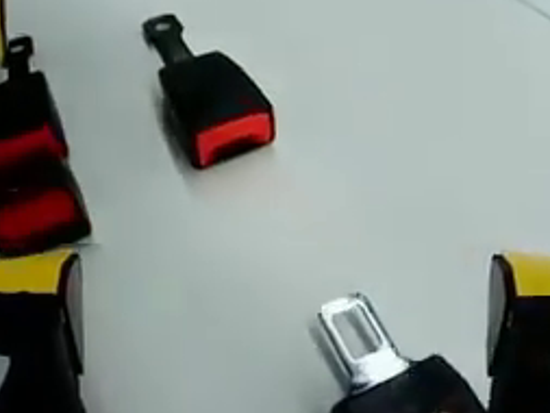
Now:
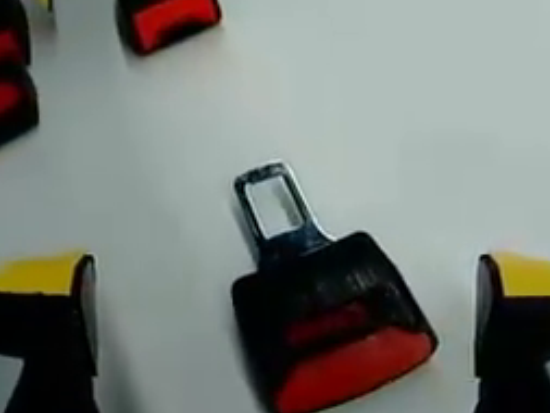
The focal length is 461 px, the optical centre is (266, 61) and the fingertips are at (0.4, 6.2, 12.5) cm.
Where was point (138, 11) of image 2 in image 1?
[200, 130]
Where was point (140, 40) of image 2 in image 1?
[198, 155]
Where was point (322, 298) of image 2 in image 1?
[409, 409]
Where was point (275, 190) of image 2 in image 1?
[354, 318]
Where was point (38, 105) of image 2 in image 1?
[87, 212]
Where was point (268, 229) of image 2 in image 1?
[353, 354]
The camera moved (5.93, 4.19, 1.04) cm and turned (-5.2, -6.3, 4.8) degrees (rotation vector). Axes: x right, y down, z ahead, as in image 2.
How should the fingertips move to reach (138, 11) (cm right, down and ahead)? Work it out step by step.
In image 1: (200, 130)
Lens distortion: small
Without the rotation = (200, 130) rotated by (5.2, 6.3, -4.8) degrees = (256, 90)
Disparity in x = 256 - 138 = 118 px
Pixels from centre = 256 - 266 = -10 px
Depth = (focal length · move right - pixels from centre · move ahead) / disparity = (461 · 5.93 - (-10) · 1.04) / 118 = (2733.73 - (-10.4)) / 118 = 2744.13 / 118 = 23.3 cm
Right of the camera ≈ -6.7 cm
Down from the camera ≈ -2.6 cm
From the fingertips = (right, down, depth) - fingertips = (-6.7, -2.6, 23.3) - (0.4, 6.2, 12.5) = (-7.1, -8.8, 10.8) cm
Between the fingers? no
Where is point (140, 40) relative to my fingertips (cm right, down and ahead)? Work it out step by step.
In image 1: (198, 155)
Lens distortion: small
Without the rotation = (198, 155) rotated by (5.2, 6.3, -4.8) degrees = (256, 115)
Disparity in x = 256 - 140 = 116 px
Pixels from centre = 256 - 266 = -10 px
Depth = (focal length · move right - pixels from centre · move ahead) / disparity = (461 · 5.93 - (-10) · 1.04) / 116 = (2733.73 - (-10.4)) / 116 = 2744.13 / 116 = 23.7 cm
Right of the camera ≈ -6.7 cm
Down from the camera ≈ -1.1 cm
From the fingertips = (right, down, depth) - fingertips = (-6.7, -1.1, 23.7) - (0.4, 6.2, 12.5) = (-7.1, -7.3, 11.2) cm
Between the fingers? no
